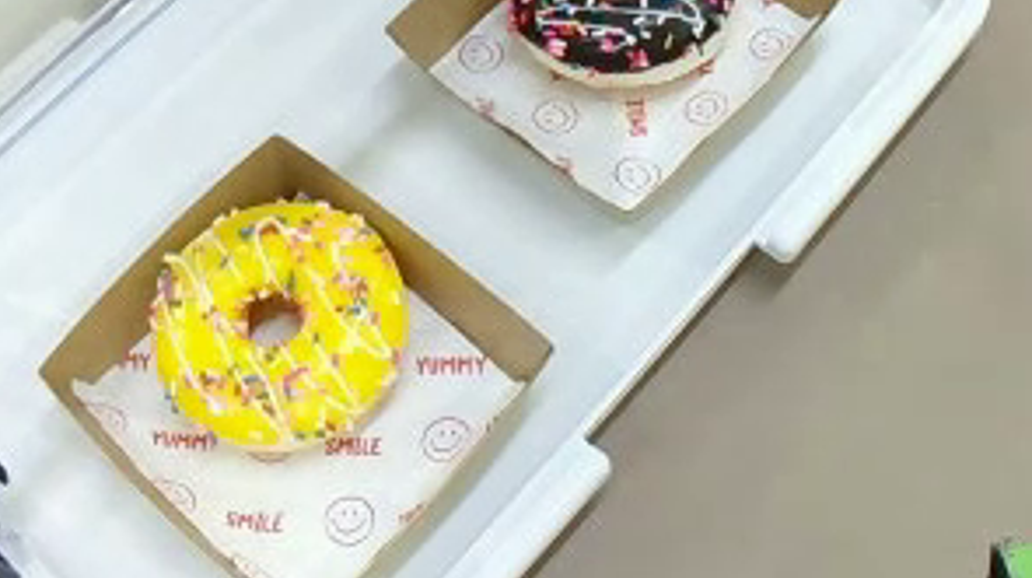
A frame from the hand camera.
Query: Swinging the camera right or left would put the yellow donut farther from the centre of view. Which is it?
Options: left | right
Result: right
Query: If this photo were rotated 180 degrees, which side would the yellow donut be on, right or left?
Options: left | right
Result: right
